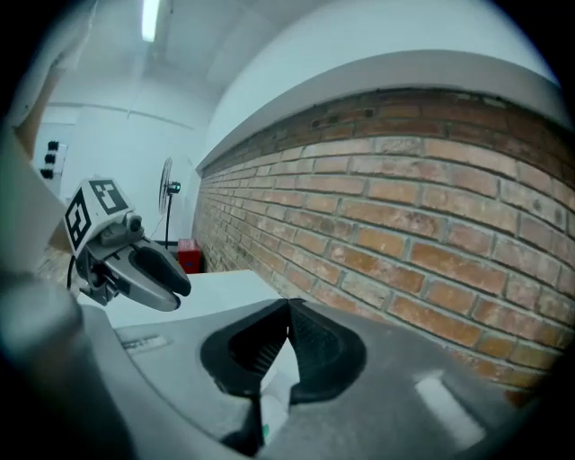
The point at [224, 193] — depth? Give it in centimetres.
100.2 centimetres
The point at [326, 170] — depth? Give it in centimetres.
38.0 centimetres
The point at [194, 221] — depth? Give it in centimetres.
201.6 centimetres
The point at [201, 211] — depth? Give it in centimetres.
161.0 centimetres
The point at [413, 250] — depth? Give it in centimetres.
21.7 centimetres
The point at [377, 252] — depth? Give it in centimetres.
26.9 centimetres
